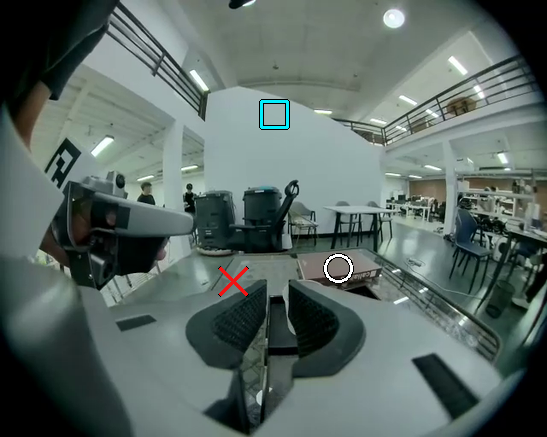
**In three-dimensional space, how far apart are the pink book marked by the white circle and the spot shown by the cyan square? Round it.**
~3.0 m

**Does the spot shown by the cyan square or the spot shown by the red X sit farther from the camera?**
the spot shown by the cyan square

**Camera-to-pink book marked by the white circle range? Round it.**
~0.3 m

